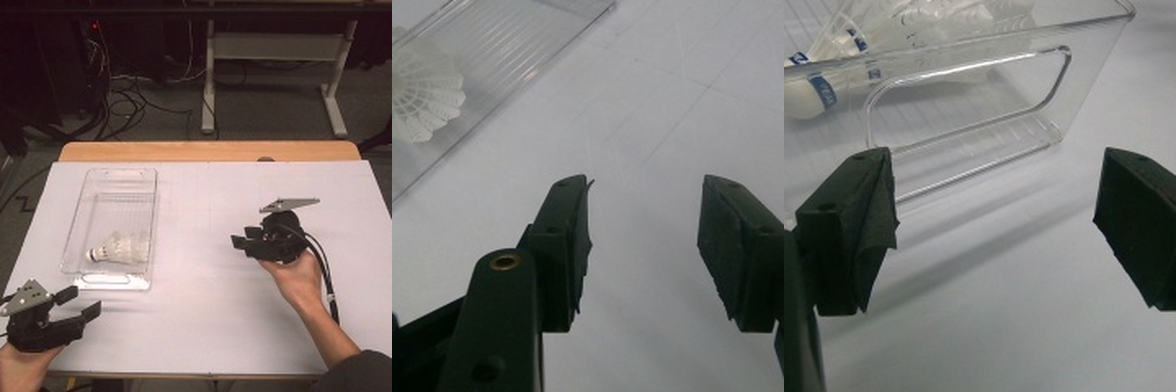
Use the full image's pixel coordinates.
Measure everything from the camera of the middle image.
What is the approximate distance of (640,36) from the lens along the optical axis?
0.267 metres

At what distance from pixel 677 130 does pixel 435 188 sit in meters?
0.160

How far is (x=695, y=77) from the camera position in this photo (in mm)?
231

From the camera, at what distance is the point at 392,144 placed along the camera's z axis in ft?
0.896

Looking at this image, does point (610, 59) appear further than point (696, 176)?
Yes

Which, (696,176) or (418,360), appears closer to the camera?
(418,360)

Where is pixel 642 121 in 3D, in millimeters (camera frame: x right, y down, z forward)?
(35, -47, 223)

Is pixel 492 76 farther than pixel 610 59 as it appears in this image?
Yes

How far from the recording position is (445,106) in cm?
25.5

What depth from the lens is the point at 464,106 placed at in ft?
0.897

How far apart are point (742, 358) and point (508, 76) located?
246 mm

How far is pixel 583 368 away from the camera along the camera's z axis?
15.9 centimetres

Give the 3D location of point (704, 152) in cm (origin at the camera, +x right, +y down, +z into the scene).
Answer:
(6.7, -2.5, 19.9)

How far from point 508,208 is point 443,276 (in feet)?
0.169

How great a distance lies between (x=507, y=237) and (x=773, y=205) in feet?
0.473

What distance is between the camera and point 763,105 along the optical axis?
205 mm

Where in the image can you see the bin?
(435,106)

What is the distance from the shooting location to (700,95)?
0.221 metres

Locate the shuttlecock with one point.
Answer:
[410, 90]
